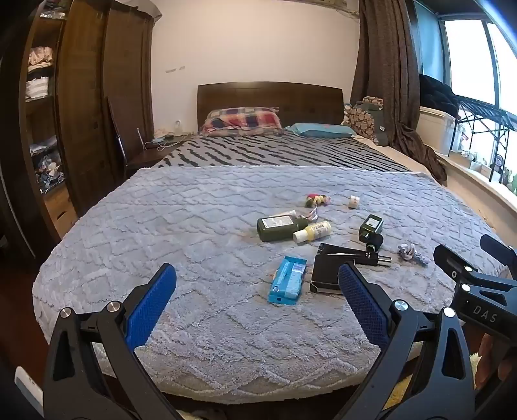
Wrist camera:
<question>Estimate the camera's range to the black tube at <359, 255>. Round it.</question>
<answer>I'd say 13 inches.</answer>
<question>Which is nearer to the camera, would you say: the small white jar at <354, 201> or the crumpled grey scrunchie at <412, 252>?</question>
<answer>It looks like the crumpled grey scrunchie is nearer.</answer>
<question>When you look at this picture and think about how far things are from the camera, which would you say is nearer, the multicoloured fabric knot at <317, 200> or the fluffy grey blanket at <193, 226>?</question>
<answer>Pretty sure it's the fluffy grey blanket.</answer>
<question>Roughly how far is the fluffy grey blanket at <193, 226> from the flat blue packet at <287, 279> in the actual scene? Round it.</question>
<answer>My estimate is 10 inches.</answer>
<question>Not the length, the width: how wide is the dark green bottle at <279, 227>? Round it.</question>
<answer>Approximately 2 inches.</answer>
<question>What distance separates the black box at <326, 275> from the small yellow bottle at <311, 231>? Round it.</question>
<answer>Somewhere around 5 inches.</answer>
